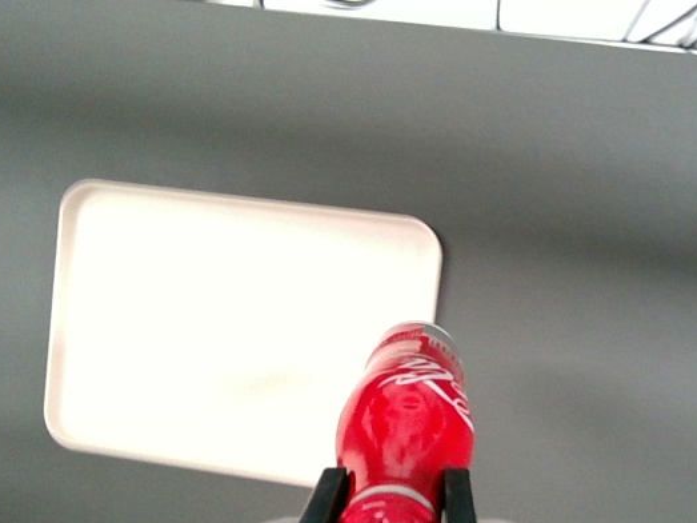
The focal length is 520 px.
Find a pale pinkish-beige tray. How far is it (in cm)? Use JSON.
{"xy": [216, 335], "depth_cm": 50.8}
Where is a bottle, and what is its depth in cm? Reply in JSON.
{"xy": [404, 427], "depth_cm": 15.0}
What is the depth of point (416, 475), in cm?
13.5
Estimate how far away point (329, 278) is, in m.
0.50
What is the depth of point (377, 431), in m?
0.15
